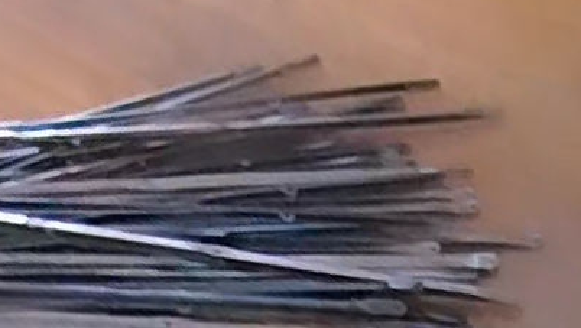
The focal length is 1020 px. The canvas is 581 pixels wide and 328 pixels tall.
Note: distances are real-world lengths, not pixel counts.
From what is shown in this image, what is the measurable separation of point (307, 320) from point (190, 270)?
4.0 cm

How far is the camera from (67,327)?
31.6cm

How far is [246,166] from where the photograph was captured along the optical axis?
35.2 centimetres

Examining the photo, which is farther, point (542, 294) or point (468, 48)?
point (468, 48)

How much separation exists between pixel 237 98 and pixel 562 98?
117 mm

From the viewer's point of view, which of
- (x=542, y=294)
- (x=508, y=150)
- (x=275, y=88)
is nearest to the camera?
(x=542, y=294)

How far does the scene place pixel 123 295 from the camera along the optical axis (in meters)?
0.32

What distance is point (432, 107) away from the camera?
1.188 feet

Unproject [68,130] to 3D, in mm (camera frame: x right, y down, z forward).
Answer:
(-76, -12, 369)

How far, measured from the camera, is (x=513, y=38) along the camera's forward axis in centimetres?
37.5

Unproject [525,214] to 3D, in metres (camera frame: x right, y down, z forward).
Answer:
(0.076, 0.017, 0.327)

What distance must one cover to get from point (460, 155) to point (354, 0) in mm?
91

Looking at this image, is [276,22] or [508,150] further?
[276,22]

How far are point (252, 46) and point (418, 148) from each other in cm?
8.6

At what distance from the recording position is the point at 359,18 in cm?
39.8

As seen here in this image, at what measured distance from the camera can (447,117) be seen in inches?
14.09

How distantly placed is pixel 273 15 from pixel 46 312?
151 mm

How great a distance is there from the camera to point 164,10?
41.9 centimetres

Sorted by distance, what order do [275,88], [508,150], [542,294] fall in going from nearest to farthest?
[542,294] < [508,150] < [275,88]

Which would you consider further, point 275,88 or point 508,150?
point 275,88

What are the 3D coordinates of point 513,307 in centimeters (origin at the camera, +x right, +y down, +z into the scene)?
(6.8, 4.4, 30.8)

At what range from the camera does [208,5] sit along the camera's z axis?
0.42 meters

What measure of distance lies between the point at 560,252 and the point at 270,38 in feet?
0.48
